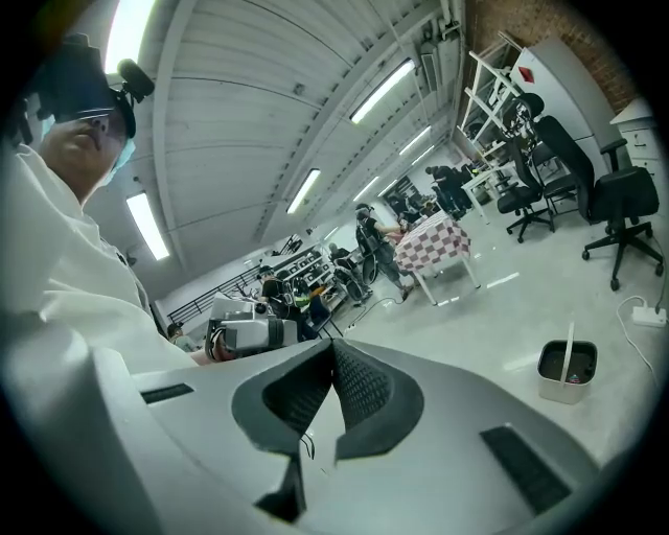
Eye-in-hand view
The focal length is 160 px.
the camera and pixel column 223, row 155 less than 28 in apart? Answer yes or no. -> no
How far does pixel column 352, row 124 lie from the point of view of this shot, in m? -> ~2.440 m
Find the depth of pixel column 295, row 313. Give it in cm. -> ~198.2 cm
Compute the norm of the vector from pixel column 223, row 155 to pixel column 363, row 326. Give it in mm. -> ~3141 mm
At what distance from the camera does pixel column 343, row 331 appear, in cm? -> ~259.2 cm
